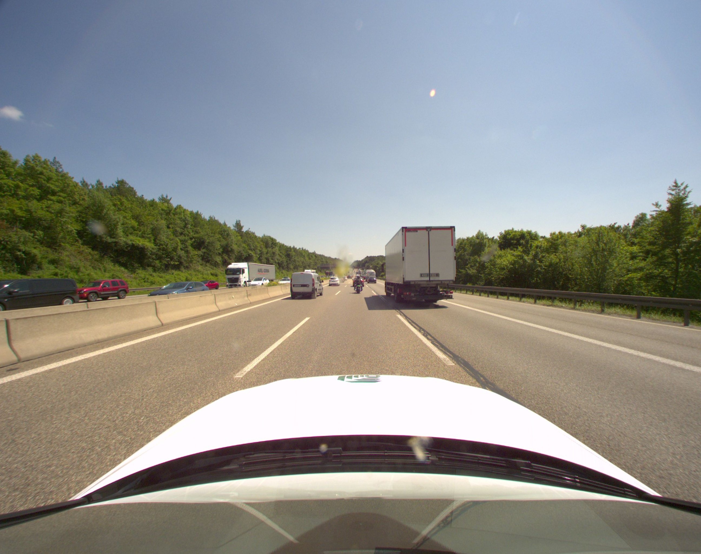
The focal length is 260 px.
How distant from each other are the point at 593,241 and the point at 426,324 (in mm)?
19197

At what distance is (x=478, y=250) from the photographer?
35976mm

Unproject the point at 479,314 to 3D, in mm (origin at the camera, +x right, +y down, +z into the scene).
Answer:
(4814, 1497, 10161)

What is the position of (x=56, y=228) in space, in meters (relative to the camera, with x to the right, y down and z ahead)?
(-36.74, -5.62, 32.20)

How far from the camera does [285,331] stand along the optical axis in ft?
24.5

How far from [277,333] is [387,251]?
42.1 ft

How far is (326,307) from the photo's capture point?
43.5ft

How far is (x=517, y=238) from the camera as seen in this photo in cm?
3905

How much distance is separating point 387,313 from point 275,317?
14.8ft

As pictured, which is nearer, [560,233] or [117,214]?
[560,233]

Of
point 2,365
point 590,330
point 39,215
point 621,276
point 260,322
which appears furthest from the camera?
point 39,215

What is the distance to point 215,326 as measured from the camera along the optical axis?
8.37 m

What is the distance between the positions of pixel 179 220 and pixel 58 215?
2292 centimetres

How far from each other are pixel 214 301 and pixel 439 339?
10.2 metres

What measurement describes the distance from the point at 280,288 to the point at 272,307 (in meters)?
9.21

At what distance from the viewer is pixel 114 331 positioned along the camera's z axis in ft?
22.5

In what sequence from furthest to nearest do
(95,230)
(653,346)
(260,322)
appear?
(95,230), (260,322), (653,346)

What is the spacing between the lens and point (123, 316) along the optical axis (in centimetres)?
728

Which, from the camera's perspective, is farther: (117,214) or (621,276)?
(117,214)

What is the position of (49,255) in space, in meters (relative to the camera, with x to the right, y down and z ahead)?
(-33.48, -2.12, 28.70)

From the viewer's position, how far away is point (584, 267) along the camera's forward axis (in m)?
19.9

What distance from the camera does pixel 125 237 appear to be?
3927cm

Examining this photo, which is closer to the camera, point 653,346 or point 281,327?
point 653,346
